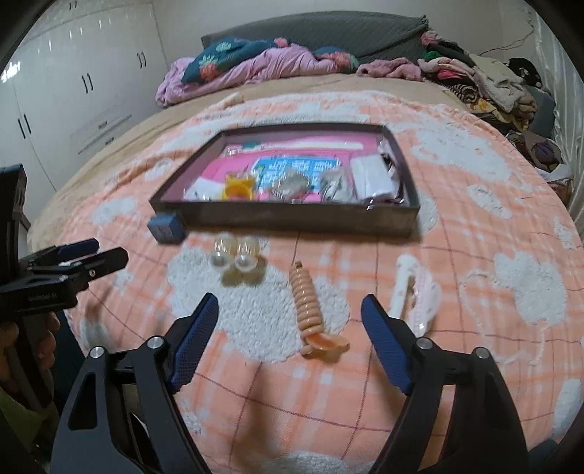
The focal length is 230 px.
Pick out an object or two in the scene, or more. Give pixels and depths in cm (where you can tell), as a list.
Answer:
- dark tray (284, 214): 20.9 cm
- clear bubble clip (236, 256)
- small blue box (164, 226): 22.2 cm
- peach spiral hair tie (308, 306)

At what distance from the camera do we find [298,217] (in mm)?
208

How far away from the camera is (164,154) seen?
1.335 feet

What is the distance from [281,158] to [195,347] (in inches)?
11.65

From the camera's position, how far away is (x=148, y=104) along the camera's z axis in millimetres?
1873

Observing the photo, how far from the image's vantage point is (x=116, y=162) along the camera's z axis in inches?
22.98

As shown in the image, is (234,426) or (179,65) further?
(179,65)

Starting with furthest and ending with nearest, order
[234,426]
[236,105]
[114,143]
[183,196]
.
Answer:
[114,143] → [236,105] → [183,196] → [234,426]

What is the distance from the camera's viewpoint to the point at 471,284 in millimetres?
149

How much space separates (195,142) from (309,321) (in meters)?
0.493

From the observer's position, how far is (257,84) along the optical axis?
1.153 m

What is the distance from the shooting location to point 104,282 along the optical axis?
0.708ft

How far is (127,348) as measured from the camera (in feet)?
0.536

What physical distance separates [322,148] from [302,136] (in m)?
0.051

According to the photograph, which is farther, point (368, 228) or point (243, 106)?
point (243, 106)

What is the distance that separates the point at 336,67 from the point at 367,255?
1.492m

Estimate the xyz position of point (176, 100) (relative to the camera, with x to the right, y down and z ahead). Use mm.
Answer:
(-833, -1025, 1249)

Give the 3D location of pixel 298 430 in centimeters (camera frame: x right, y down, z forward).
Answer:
(0.6, 12.7, 10.9)
